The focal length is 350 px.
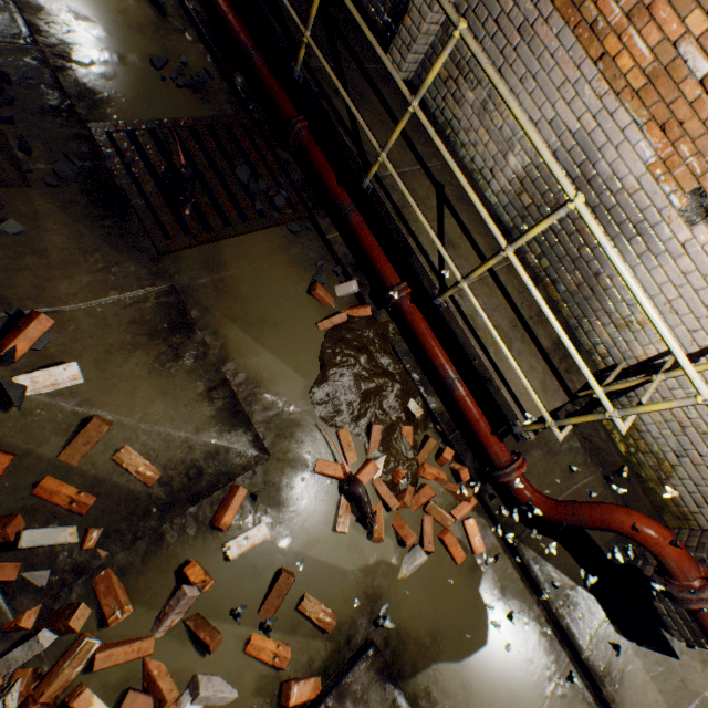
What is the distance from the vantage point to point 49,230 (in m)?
2.67

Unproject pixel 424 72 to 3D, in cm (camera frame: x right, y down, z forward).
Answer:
(76, -303, 381)

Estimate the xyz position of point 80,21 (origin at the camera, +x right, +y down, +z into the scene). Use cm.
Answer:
(-276, -335, 357)

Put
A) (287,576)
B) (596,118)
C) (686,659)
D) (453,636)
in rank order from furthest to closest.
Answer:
1. (686,659)
2. (453,636)
3. (596,118)
4. (287,576)

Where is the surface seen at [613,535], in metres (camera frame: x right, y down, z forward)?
(2.87, 2.01, 3.92)

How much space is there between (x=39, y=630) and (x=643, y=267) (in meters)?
5.08

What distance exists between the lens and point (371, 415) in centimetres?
348

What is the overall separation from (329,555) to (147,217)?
11.0ft

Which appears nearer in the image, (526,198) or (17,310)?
(17,310)

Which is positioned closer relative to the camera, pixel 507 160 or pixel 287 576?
pixel 287 576

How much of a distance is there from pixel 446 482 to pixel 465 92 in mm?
3981

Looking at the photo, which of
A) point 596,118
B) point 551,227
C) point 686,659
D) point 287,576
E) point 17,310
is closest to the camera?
point 17,310

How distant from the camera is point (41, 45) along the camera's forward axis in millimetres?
3316

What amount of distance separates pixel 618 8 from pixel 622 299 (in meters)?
2.18

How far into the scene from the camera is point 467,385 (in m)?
3.50

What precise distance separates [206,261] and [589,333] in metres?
3.86

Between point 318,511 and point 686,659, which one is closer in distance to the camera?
point 318,511

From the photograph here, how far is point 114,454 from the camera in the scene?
2.41 meters

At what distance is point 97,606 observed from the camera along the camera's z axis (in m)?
2.27

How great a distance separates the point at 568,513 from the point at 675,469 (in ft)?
4.83

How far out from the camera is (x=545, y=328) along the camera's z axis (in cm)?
357

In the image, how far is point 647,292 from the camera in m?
3.11

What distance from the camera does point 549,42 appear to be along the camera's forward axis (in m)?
2.92
